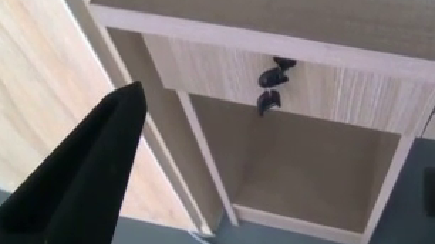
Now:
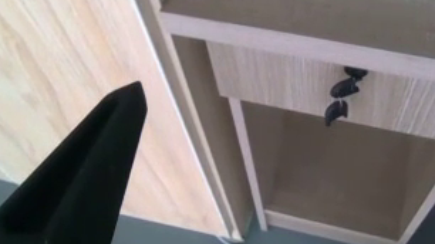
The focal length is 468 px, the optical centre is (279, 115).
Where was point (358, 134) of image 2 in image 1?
[328, 129]
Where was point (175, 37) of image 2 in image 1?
[110, 29]
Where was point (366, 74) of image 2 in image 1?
[294, 64]
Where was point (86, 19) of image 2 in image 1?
[18, 11]
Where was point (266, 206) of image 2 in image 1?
[234, 201]
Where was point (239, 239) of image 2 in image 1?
[210, 233]
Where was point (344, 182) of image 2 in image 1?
[312, 176]
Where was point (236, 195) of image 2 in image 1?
[202, 189]
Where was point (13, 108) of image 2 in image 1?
out of view
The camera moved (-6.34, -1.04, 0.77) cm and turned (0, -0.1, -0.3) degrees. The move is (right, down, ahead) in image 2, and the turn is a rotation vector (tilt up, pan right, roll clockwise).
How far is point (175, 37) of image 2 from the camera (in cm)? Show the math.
Match in image 1: (110, 29)
Lens distortion: small
Corrected for the turn = (110, 29) rotated by (0, 0.1, 0.3) degrees = (111, 28)
Shift in x = 111 − 175 = -64 px
Pixels from centre = 111 − 279 = -168 px
Depth = (focal length × move right − pixels from centre × move ahead) / shift = (468 × (-6.34) − (-168) × 0.77) / (-64) = (-2967.12 − (-129.36)) / (-64) = -2837.76 / (-64) = 44.3 cm
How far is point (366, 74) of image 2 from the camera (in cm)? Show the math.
Match in image 1: (294, 64)
Lens distortion: small
Corrected for the turn = (294, 64) rotated by (0, 0.1, 0.3) degrees = (295, 64)
Shift in x = 295 − 366 = -71 px
Pixels from centre = 295 − 279 = 16 px
Depth = (focal length × move right − pixels from centre × move ahead) / shift = (468 × (-6.34) − 16 × 0.77) / (-71) = (-2967.12 − 12.32) / (-71) = -2979.44 / (-71) = 42.0 cm
